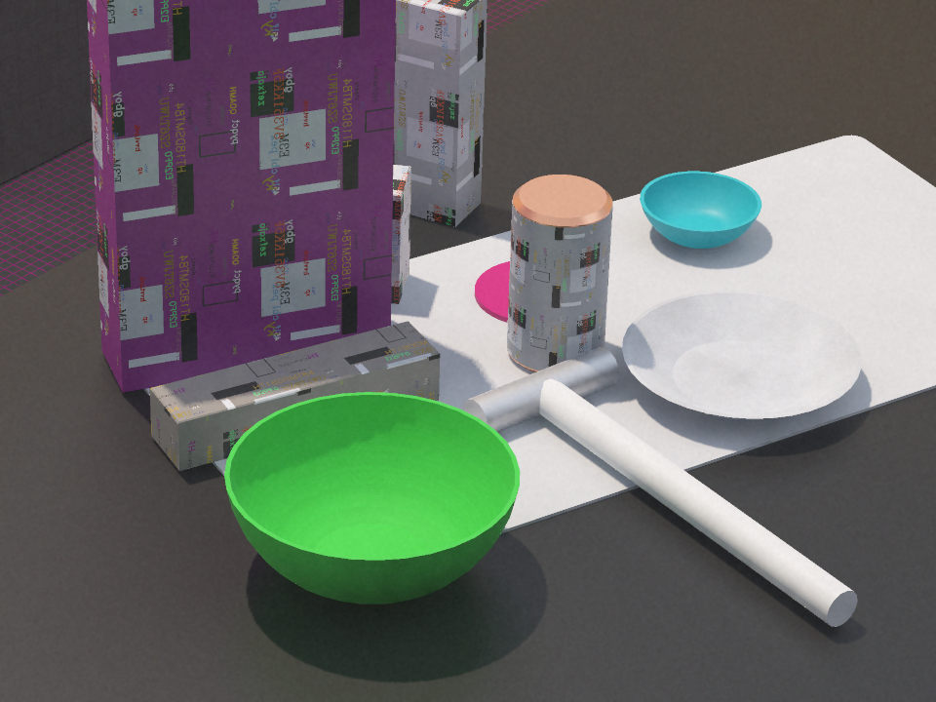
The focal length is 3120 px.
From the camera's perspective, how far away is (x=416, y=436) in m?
1.944

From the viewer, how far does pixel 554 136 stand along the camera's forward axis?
2378 millimetres

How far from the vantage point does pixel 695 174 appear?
227.2 cm

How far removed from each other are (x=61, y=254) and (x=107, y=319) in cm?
163.8

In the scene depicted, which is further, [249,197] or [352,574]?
[249,197]

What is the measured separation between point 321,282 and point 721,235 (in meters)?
0.312

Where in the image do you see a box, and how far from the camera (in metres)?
(283, 381), 2.003 metres

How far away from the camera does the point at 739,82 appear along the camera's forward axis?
8.074ft

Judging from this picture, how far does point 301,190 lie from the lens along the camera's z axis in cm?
202.3

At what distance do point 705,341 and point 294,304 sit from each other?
0.282 metres

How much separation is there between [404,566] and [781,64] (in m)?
0.825

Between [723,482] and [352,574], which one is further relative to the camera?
[723,482]

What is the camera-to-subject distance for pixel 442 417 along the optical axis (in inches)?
76.16

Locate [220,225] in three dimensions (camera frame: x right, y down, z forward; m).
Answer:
(-0.160, -0.081, 2.015)

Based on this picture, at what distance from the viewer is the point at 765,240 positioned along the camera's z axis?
2.248 metres

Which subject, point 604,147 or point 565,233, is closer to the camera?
point 565,233

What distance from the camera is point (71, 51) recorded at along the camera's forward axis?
382.7 centimetres

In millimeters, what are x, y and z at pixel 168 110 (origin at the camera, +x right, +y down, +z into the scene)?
(-188, -151, 1957)
